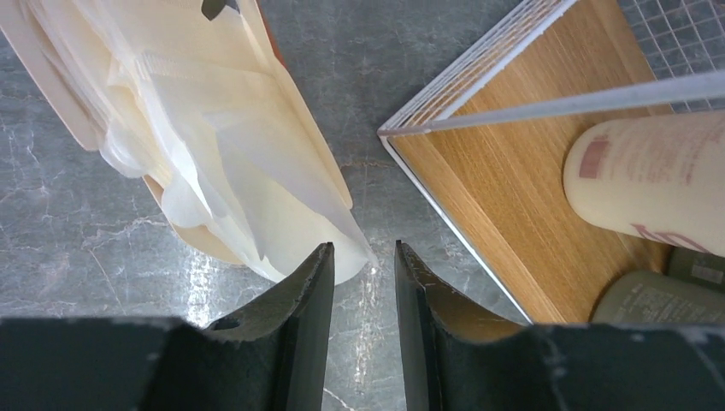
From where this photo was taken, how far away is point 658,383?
It's 3.0 cm away.
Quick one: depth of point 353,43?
23.2 cm or so.
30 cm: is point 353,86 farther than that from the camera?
nope
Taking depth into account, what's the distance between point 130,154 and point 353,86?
Estimated: 14.9 cm.
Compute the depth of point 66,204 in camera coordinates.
20.6 cm from the camera.
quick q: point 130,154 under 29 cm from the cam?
yep
